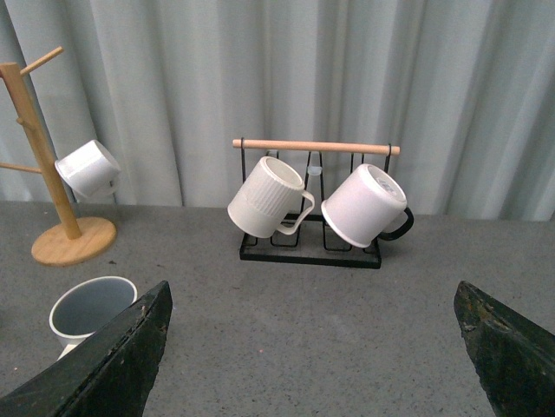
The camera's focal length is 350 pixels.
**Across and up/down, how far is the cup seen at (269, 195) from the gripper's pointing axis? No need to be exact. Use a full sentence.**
In the gripper's frame, pointing the fingers straight at the cup seen at (269, 195) calls for a shift of 1 inch left and 6 inches down.

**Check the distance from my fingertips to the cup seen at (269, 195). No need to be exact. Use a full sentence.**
The gap between the jaw tips and the cup seen at (269, 195) is about 15 inches.

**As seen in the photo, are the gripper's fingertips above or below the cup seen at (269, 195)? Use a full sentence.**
The gripper's fingertips appear below the cup seen at (269, 195) in the photo.

